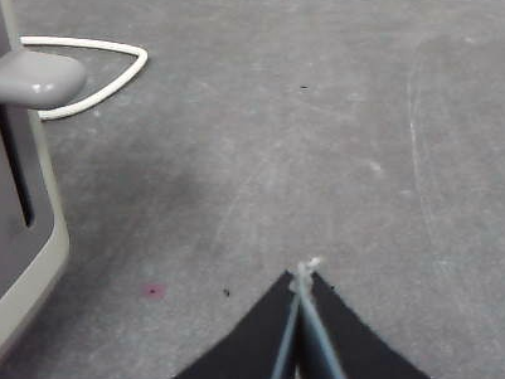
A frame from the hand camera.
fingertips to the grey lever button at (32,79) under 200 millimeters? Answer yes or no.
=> yes
